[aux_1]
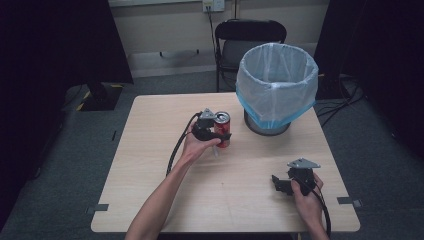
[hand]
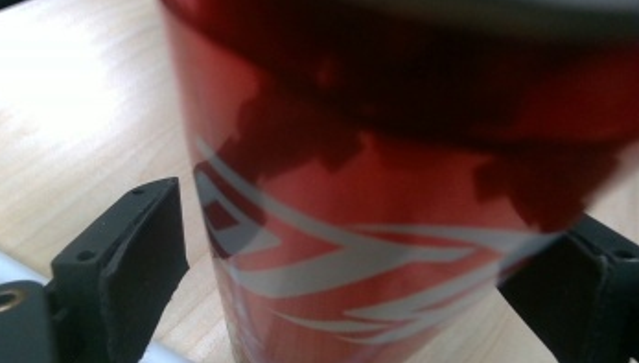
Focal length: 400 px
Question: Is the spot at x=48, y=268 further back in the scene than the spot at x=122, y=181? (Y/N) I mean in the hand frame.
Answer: N

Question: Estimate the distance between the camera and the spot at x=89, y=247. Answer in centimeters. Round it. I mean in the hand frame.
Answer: 7

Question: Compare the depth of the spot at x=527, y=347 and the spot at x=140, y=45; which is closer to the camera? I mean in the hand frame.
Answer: spot at x=527, y=347

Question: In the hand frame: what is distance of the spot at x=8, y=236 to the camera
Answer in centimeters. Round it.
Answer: 16

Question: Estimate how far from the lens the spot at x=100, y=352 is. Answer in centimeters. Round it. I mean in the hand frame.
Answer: 6

